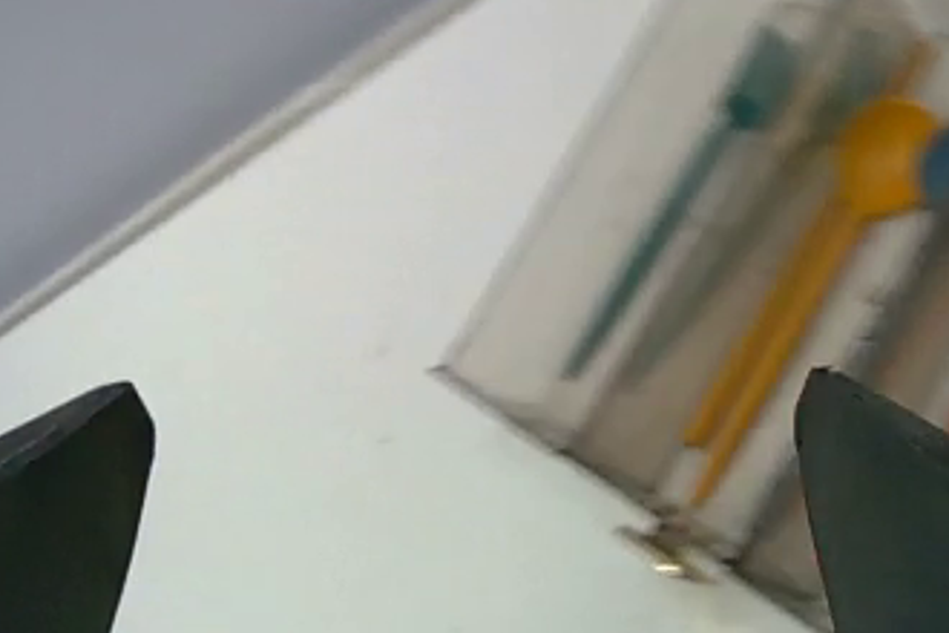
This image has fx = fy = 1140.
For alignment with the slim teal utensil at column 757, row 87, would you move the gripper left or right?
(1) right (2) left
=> 1
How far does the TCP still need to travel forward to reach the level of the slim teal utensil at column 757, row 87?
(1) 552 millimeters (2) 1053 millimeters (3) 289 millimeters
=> 3
